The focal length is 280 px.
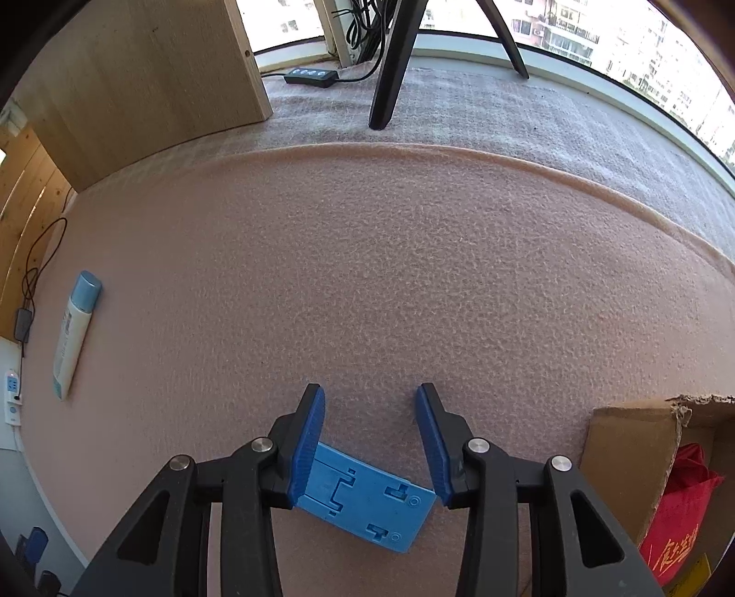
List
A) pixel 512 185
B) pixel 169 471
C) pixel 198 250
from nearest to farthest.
pixel 169 471, pixel 512 185, pixel 198 250

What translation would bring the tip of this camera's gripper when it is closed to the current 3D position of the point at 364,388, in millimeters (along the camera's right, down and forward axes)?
(-3, -4, 1)

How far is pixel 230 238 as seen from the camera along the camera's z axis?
0.549 feet

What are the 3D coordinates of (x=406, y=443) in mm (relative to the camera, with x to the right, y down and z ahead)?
(17, 57, 120)

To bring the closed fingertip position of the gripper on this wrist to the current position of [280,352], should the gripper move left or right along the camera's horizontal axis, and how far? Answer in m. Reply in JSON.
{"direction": "left", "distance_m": 0.047}

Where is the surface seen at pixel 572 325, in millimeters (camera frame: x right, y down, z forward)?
(106, 3, 120)

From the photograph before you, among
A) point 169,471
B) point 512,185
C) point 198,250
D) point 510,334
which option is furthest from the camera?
point 198,250

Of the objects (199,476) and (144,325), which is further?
(144,325)

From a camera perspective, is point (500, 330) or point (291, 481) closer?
point (291, 481)

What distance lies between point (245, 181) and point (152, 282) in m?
0.107

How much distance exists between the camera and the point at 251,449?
74 millimetres

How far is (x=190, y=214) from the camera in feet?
0.602

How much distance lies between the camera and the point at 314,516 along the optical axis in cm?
11.6

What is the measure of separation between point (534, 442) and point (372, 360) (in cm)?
9.0

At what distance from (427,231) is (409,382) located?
7.9 cm

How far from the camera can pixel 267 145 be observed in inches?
7.56

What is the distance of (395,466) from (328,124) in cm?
23.8

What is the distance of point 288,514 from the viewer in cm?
11.8

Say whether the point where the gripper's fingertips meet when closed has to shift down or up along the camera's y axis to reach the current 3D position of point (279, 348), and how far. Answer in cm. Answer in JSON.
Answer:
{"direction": "up", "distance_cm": 2.1}

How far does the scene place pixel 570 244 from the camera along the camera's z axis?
13.1 centimetres

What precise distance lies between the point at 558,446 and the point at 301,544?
0.463 feet

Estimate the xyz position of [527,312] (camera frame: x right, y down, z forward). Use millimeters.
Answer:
(79, -3, 126)

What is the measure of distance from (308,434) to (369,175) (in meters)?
0.150

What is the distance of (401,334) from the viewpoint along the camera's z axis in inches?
5.26

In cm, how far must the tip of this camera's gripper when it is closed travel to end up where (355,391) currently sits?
0.8

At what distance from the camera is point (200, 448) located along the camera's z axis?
0.439 ft

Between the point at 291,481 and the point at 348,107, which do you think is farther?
the point at 348,107
